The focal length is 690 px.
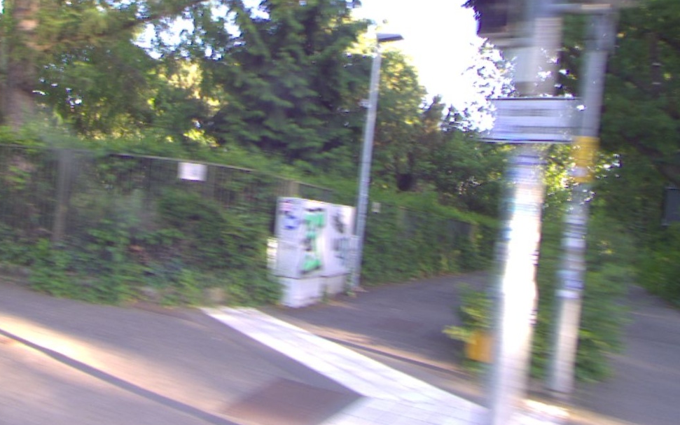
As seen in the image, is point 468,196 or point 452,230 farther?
point 468,196

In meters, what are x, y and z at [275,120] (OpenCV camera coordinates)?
(-1.48, -2.03, 15.81)

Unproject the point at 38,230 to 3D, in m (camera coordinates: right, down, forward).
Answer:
(-4.21, 0.23, 9.12)

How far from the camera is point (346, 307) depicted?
34.7 ft

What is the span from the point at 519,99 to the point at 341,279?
791 centimetres

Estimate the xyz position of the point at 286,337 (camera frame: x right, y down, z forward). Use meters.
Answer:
(-0.61, 1.36, 7.77)

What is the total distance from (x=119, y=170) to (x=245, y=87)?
793cm

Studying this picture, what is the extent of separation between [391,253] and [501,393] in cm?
908

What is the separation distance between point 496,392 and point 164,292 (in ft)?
13.3

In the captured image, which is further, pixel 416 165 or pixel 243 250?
pixel 416 165

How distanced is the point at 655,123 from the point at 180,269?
53.3 ft

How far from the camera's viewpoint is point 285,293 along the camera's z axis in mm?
9681

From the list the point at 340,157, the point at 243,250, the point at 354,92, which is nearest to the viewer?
the point at 243,250

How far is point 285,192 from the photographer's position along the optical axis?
1043 centimetres

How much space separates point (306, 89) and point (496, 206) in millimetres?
33101

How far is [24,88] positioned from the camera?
1115 centimetres

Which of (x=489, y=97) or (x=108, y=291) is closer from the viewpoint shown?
(x=489, y=97)

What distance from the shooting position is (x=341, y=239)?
11.3 m

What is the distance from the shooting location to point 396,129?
41118 millimetres

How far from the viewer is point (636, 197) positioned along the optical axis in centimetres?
3735

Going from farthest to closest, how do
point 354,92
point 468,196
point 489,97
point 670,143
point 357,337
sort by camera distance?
point 468,196
point 670,143
point 354,92
point 357,337
point 489,97

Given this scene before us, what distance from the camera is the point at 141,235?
332 inches

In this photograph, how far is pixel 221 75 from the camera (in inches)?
610
